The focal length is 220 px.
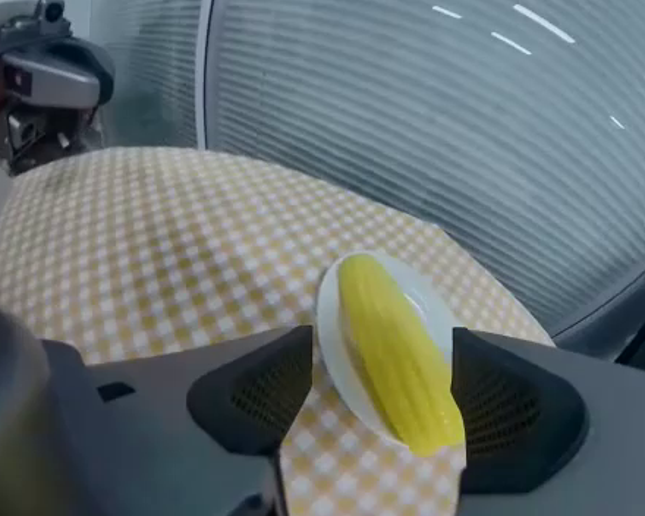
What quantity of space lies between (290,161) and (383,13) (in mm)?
335

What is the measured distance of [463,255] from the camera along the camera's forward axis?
0.883 ft

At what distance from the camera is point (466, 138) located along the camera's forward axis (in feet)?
0.85

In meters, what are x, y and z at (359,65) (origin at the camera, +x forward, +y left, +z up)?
(0.266, -0.044, 0.300)

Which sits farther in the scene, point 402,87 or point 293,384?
point 402,87

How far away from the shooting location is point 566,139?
6.74 inches

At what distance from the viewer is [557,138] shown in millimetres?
179

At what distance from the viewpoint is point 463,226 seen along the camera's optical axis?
36.5 cm

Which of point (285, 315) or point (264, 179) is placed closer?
point (285, 315)

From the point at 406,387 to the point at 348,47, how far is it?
0.43 metres

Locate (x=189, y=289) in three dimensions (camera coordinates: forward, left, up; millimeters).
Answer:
(190, 116, -29)

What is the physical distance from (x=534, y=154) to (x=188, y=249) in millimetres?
473

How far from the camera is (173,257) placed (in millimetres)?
204

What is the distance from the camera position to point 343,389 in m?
0.16

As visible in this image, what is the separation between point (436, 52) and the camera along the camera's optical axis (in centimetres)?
20.0

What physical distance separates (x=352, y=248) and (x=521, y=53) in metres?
0.35

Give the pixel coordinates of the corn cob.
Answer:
(392, 324)

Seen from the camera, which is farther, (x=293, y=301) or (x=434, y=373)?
(x=293, y=301)
